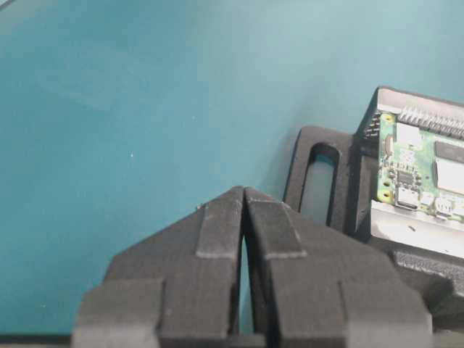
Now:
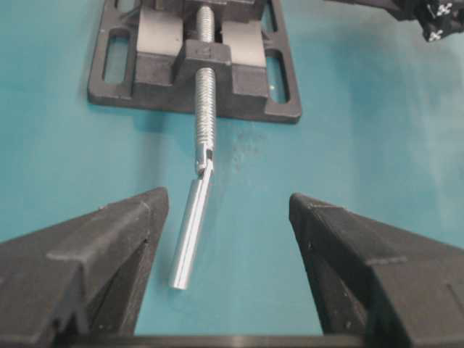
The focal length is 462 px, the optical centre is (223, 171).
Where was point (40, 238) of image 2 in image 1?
on the gripper
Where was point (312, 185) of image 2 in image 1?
out of view
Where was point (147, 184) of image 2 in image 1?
out of view
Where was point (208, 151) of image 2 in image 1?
out of view
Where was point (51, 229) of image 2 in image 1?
on the gripper
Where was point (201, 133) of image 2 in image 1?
out of view
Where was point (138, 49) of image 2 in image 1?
out of view
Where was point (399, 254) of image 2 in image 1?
on the gripper
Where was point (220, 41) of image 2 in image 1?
out of view
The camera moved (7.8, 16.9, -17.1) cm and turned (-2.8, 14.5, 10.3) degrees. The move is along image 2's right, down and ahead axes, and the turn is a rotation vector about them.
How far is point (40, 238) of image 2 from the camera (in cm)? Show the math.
Match in image 1: it moves with the camera, so can't triangulate
Estimated depth ≈ 9.9 cm
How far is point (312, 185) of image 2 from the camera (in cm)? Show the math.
Match in image 1: out of view, so can't triangulate
Estimated depth ≈ 33.5 cm
